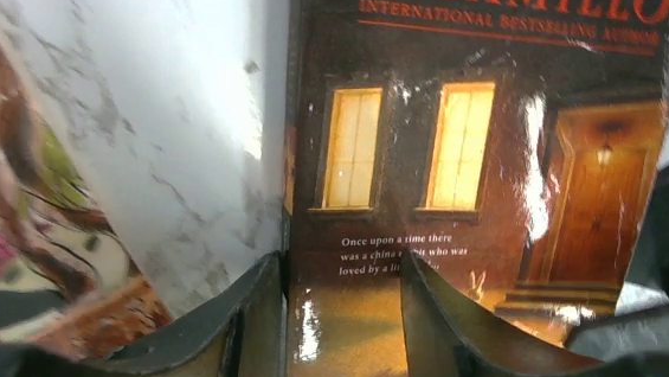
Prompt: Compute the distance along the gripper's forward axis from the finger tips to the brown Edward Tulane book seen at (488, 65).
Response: Approx. 3.6 cm.

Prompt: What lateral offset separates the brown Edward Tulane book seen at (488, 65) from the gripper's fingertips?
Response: Roughly 4.3 cm right for the brown Edward Tulane book seen at (488, 65).

